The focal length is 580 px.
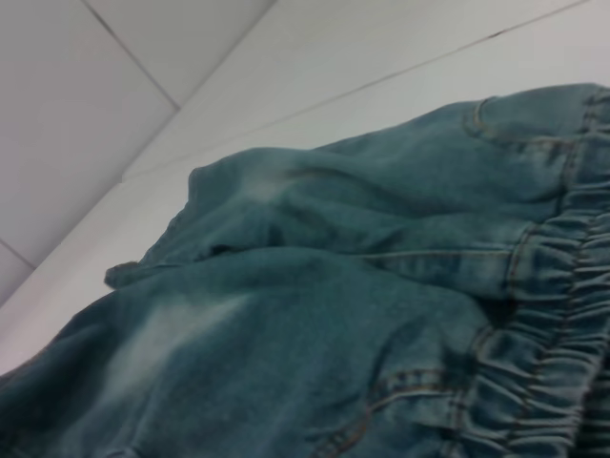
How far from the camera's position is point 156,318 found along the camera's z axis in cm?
45.5

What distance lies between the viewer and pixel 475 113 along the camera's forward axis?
326 mm

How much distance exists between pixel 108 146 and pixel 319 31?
400 mm

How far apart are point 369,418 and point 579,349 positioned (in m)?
0.090

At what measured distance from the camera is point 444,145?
1.046ft

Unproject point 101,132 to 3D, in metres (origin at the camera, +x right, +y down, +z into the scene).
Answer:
(-0.348, -0.163, 0.965)

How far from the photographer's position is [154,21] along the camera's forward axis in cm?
103.5

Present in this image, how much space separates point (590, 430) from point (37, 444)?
38.4 cm

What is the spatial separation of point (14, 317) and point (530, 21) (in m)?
0.683

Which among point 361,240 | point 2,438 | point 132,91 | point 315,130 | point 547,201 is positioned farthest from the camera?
point 132,91

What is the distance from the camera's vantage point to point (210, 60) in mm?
1113

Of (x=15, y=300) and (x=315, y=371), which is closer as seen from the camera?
(x=315, y=371)

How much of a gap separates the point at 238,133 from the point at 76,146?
13.61 inches

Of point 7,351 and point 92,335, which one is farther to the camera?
point 7,351

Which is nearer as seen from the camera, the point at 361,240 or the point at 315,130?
the point at 361,240

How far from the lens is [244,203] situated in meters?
0.452

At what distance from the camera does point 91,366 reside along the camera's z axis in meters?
0.465

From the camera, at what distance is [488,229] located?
0.267m

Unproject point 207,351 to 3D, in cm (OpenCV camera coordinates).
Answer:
(-6.4, 7.5, 35.7)

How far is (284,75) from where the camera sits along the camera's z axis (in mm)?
811

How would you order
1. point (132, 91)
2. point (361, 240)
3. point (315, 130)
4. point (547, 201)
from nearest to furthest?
point (547, 201), point (361, 240), point (315, 130), point (132, 91)

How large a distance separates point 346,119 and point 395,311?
30.7 cm

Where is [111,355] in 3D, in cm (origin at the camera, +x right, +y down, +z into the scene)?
(-16.0, 10.0, 46.4)
